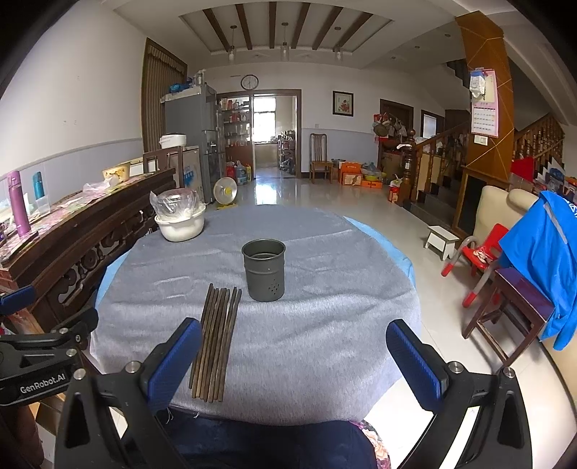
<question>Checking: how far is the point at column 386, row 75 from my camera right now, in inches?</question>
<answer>About 137.7 in</answer>
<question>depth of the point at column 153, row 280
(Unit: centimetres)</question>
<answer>About 48.2 cm</answer>
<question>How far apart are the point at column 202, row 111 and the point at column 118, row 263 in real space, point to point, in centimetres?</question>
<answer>About 281.0 cm</answer>
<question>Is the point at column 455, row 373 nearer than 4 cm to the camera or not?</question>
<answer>Nope</answer>
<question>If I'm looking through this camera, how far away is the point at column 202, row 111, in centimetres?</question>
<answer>About 240.1 cm</answer>
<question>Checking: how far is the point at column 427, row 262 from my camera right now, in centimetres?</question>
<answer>About 169.3 cm</answer>
